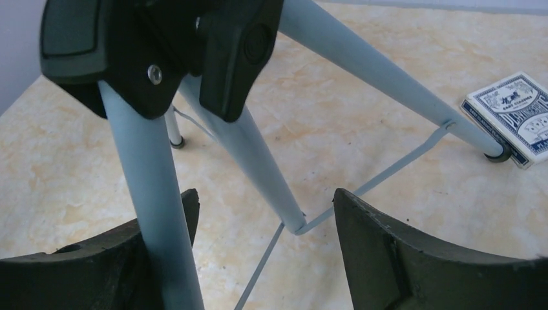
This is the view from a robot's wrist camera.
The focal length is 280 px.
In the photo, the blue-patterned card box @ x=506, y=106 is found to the right of the gripper.
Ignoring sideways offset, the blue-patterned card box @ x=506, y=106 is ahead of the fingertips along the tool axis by 13.9 centimeters.
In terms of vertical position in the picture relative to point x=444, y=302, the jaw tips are further up.
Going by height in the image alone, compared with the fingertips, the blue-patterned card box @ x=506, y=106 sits higher.
